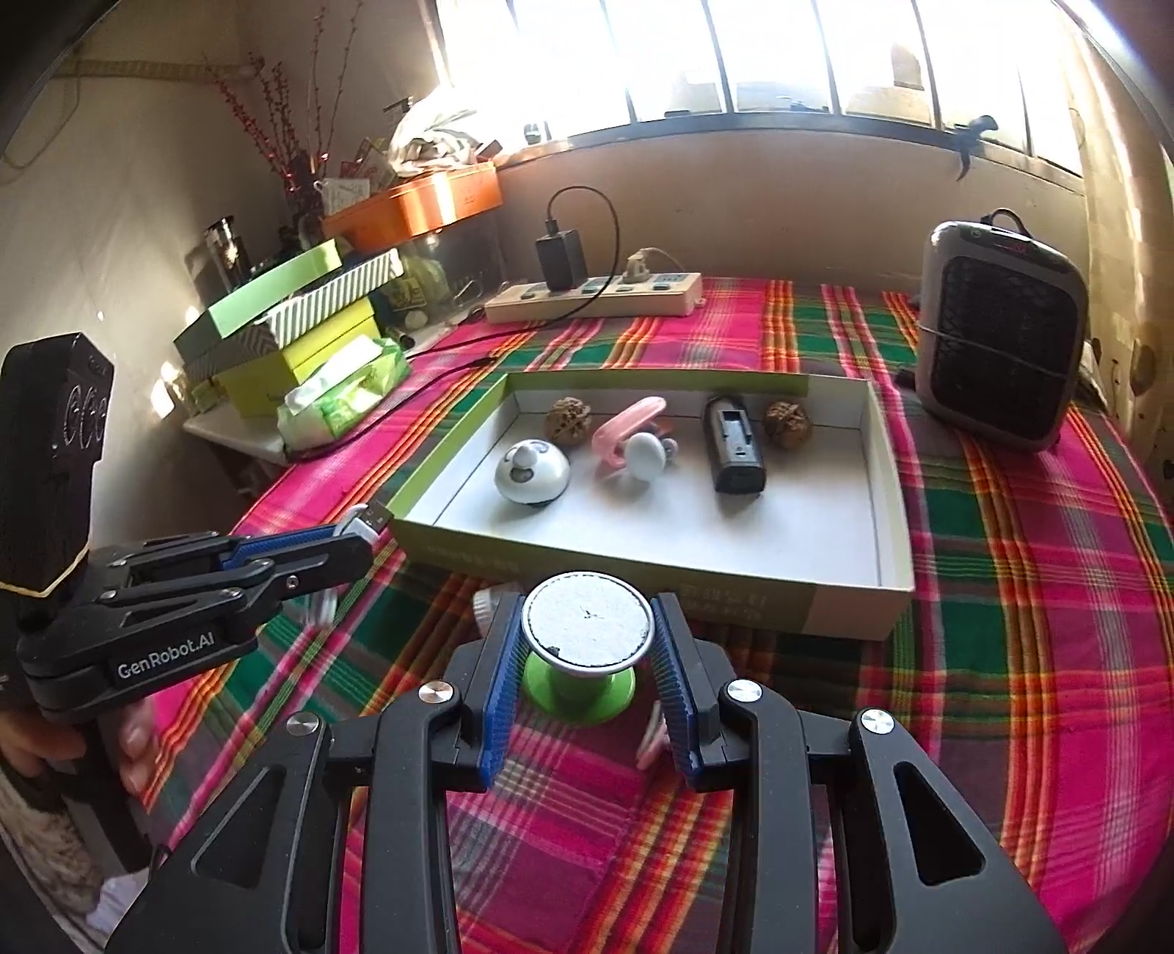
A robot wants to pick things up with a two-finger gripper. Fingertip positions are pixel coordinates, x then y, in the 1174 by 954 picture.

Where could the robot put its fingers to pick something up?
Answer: [[497, 524], [569, 444]]

